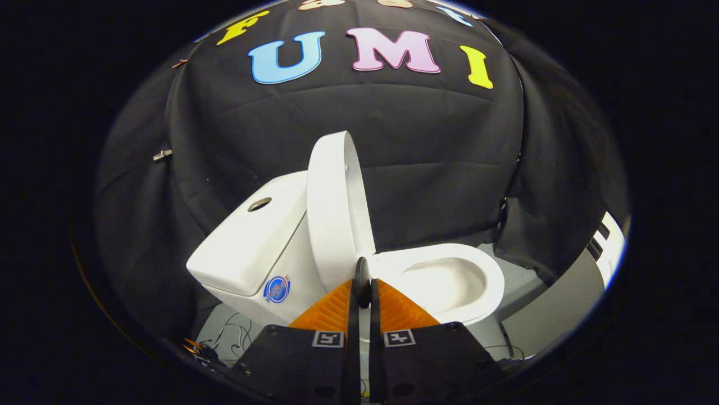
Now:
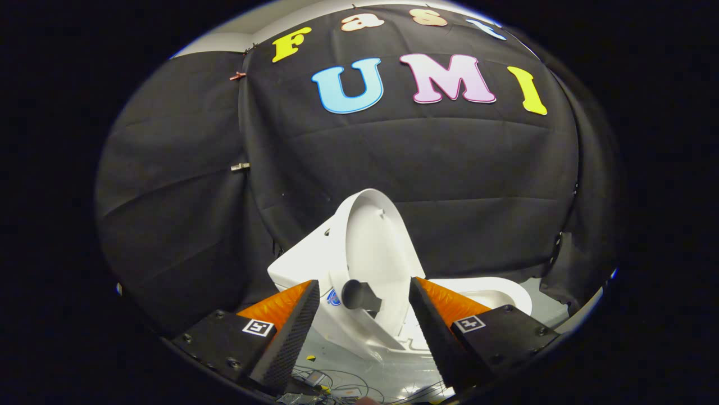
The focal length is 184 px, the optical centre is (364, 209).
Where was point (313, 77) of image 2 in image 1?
[250, 52]
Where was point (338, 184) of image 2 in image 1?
[266, 159]
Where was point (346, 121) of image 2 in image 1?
[275, 91]
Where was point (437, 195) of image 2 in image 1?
[374, 163]
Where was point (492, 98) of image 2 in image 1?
[436, 69]
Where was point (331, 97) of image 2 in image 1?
[264, 68]
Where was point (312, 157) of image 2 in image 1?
[236, 133]
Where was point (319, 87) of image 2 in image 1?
[254, 61]
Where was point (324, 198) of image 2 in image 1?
[251, 176]
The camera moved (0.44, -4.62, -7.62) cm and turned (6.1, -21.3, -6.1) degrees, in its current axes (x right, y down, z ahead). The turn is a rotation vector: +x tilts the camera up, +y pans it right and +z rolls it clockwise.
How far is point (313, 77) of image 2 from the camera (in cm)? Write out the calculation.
In image 1: (250, 52)
Lens distortion: too large to triangulate
Depth: about 61.9 cm
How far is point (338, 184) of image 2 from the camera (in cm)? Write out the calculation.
In image 1: (266, 159)
Lens distortion: too large to triangulate
Depth: about 81.6 cm
